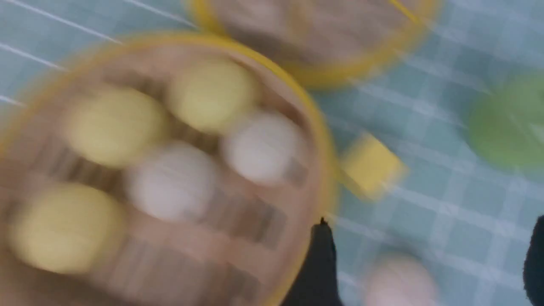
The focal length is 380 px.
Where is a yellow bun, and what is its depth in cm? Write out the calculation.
Location: (69, 224)
Opposite edges: (37, 195), (96, 261)
Size in pixels = √((96 - 37)² + (261 - 195)²) = 89 px
True size ≈ 5.1 cm
Depth = focal length × true size / size in pixels = 380 × 5.1 / 89 = 21.8 cm
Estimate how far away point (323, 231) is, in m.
0.10
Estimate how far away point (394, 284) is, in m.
0.26
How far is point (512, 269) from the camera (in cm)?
29.2
